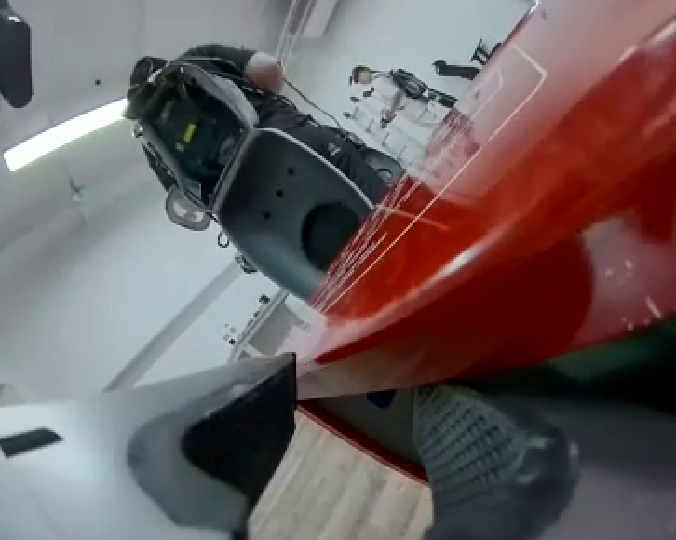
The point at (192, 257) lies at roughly 10.4 ft from the camera.
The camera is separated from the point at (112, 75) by 6.6 ft.
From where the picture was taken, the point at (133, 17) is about 5.6 ft away.
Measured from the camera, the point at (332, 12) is 10.6 ft away.
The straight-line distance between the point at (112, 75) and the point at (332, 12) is 10.7 ft.
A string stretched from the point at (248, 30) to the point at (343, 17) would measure 4.9 ft.
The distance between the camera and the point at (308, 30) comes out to 10.5 ft.
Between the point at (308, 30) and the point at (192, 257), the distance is 11.7 ft.
